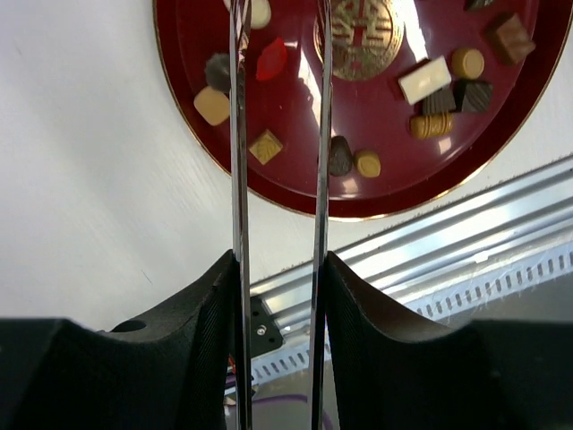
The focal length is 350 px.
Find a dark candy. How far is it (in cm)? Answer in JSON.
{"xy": [472, 94], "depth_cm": 27.8}
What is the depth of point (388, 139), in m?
0.307
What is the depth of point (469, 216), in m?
0.342
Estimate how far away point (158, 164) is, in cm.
31.4
